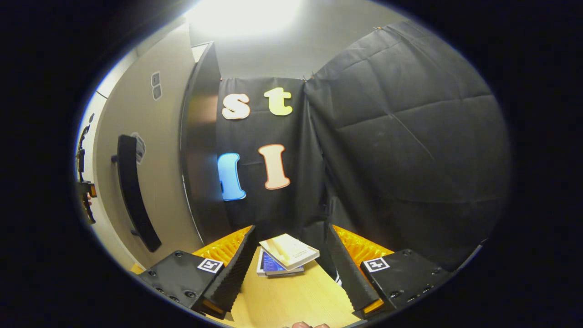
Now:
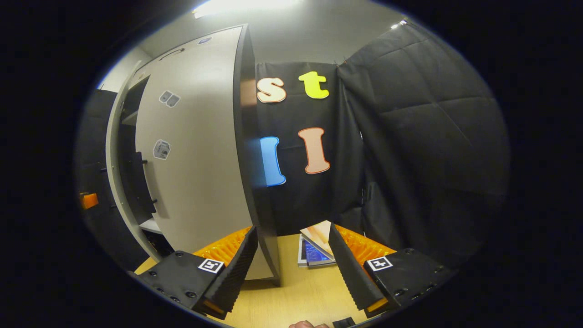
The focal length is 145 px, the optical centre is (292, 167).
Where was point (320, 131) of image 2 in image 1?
[281, 147]
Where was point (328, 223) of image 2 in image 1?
[287, 236]
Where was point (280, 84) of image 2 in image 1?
[246, 101]
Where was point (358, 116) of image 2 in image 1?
[318, 132]
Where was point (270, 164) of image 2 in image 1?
[230, 180]
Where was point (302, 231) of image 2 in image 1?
[261, 243]
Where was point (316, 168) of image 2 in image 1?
[276, 184]
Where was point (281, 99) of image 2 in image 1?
[245, 116]
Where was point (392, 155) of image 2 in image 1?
[350, 169]
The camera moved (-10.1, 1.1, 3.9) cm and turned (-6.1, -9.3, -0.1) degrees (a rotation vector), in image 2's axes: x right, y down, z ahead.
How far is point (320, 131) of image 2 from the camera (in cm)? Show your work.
Same point in image 1: (281, 147)
Lens distortion: too large to triangulate
Depth ≈ 89.1 cm
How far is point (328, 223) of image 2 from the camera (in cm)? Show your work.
Same point in image 1: (287, 236)
Lens distortion: too large to triangulate
Depth ≈ 70.7 cm
